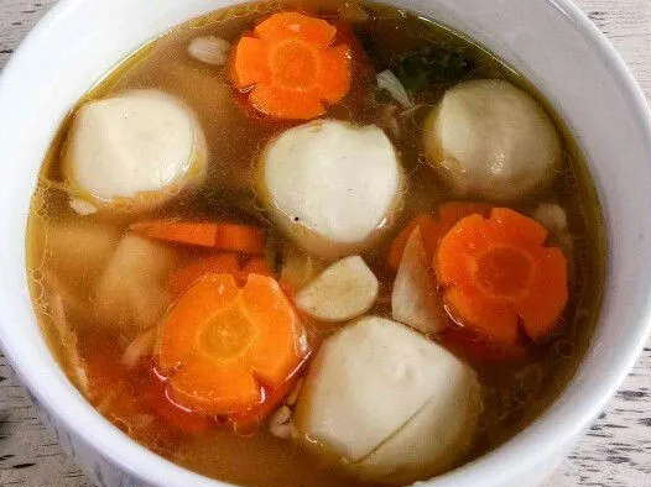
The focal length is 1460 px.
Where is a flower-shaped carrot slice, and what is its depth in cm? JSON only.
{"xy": [230, 346], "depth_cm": 33.9}
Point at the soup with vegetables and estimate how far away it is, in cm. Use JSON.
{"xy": [314, 246], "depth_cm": 36.6}
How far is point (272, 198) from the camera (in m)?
0.370
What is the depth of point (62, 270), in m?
0.357
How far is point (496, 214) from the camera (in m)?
0.359
